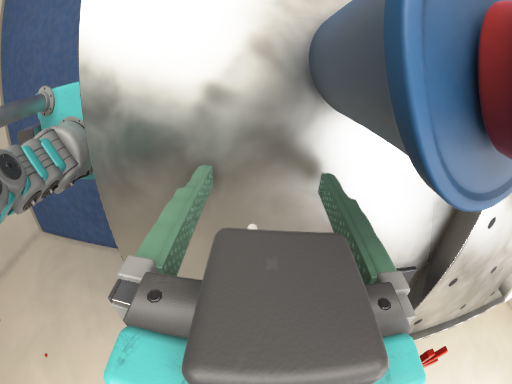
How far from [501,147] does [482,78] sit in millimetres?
20

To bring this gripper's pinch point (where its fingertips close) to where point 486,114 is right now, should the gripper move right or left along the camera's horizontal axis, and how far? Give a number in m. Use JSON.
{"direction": "right", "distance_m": 0.049}

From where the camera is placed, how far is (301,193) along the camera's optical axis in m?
0.186

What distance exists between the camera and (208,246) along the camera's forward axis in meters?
0.217

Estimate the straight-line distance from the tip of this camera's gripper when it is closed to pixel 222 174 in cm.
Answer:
3.7

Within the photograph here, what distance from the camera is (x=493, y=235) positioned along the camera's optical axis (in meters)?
0.202

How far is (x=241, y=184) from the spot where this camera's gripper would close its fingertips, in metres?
0.025

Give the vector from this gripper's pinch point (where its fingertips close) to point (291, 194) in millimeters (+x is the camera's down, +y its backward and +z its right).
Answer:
(12, -19, 22)

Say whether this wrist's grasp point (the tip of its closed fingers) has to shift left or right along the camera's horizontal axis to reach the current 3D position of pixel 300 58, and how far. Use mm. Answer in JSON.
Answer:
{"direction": "right", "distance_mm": 22}

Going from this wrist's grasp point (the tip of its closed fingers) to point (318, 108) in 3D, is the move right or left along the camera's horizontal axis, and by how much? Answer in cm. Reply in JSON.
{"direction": "right", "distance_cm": 3.7}

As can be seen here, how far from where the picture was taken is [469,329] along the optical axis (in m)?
0.774

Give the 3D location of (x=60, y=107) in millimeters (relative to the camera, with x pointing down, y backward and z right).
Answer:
(-231, -421, -534)

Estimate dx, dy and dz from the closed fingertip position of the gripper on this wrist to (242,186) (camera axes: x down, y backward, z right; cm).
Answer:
(0.5, -1.6, -1.9)

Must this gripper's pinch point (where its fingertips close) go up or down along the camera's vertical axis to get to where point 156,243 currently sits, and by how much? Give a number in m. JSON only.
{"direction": "down", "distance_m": 0.031}

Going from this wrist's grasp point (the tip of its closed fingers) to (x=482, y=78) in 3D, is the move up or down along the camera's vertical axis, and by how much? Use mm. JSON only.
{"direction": "up", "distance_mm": 17}

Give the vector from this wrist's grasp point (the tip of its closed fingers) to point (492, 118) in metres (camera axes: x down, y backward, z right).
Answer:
(-0.008, 0.137, 0.050)

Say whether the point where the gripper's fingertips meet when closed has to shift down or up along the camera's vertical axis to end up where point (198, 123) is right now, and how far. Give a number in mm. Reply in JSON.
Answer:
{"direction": "up", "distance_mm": 41}

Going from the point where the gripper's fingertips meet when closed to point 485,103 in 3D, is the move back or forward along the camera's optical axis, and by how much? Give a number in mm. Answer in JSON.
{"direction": "back", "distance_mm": 137}
